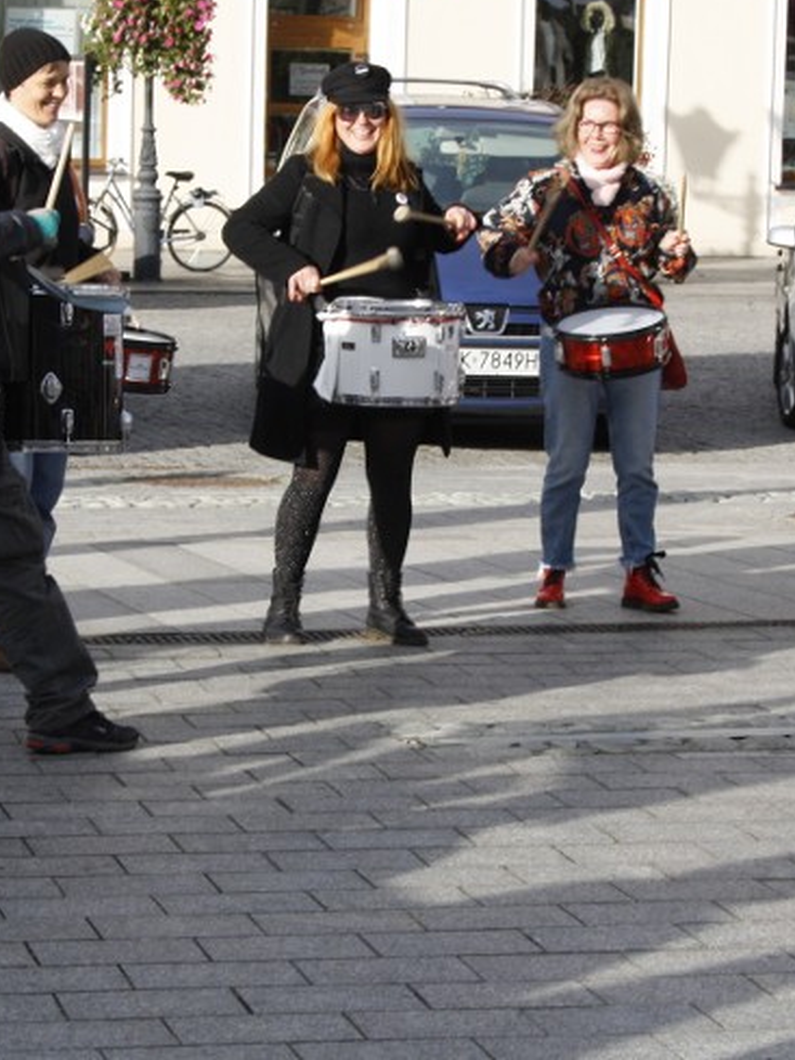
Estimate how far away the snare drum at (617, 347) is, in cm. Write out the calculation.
Endpoints: (555, 346), (668, 335)
True size ≈ 38.4 cm
Apparent size = √((668 − 555)² + (346 − 335)²) = 114 px
Focal length ≈ 4190 px
Depth = focal length × true size ÷ apparent size = 4190 × 38.4 ÷ 114 = 1411.4 cm
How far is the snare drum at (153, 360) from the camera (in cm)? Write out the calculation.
Endpoints: (149, 329), (149, 394)
True size ≈ 18.5 cm
Apparent size = 394 − 329 = 65 px
Depth = focal length × true size ÷ apparent size = 4190 × 18.5 ÷ 65 = 1192.5 cm
